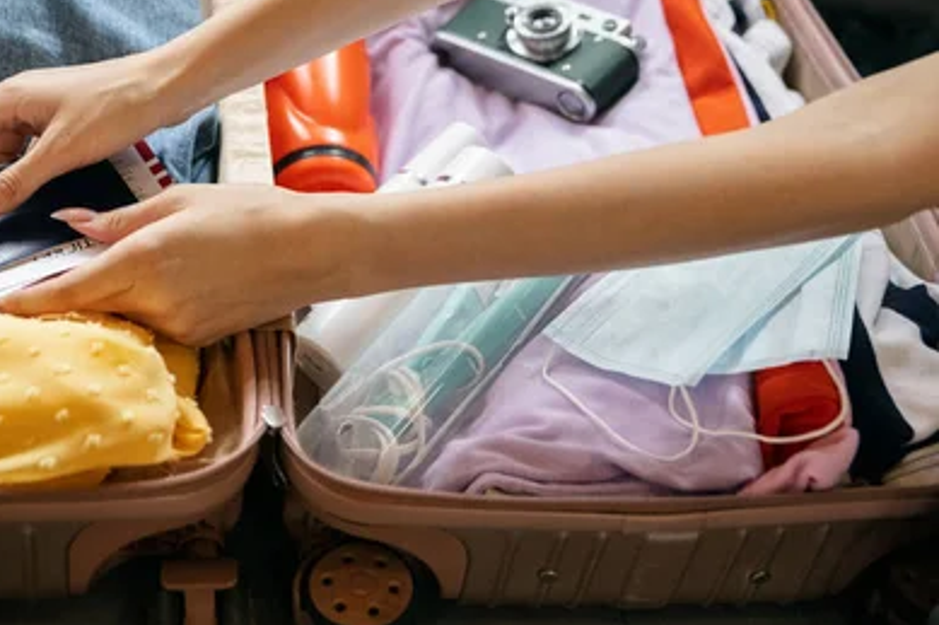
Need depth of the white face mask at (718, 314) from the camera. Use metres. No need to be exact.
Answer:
about 1.26 m
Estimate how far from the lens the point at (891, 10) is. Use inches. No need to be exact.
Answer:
about 65 in
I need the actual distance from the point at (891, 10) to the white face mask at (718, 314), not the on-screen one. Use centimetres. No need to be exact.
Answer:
about 50 cm
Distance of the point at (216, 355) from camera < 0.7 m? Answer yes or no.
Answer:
no
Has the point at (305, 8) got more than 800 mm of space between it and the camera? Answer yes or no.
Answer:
yes
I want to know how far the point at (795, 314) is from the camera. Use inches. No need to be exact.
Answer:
about 49 in
